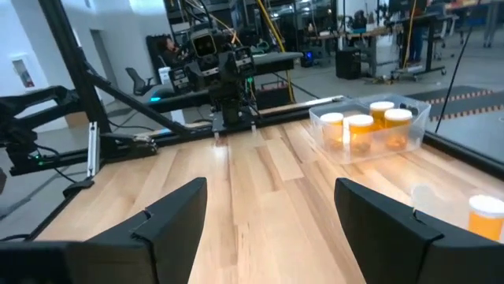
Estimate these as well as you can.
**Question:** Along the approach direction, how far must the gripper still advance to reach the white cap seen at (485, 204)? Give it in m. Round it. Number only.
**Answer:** 0.11

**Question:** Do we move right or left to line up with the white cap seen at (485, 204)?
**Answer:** right

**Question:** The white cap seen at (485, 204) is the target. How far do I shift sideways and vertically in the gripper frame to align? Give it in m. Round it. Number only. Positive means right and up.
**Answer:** 0.22, -0.09

